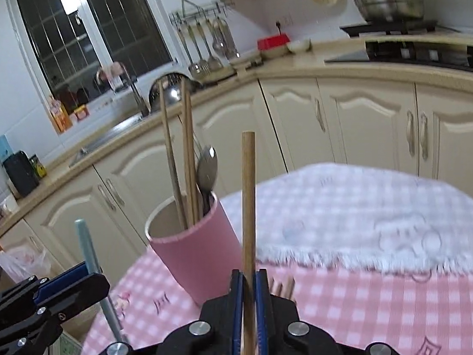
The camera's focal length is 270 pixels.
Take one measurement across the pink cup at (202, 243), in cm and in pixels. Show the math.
Physical span ~ 7.5 cm
Edge pixels: (163, 262), (232, 229)
Span in the image = sqrt((232 - 163)**2 + (262 - 229)**2) = 76 px
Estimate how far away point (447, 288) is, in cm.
19.6
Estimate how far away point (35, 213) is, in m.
0.883
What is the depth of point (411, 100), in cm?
58.4
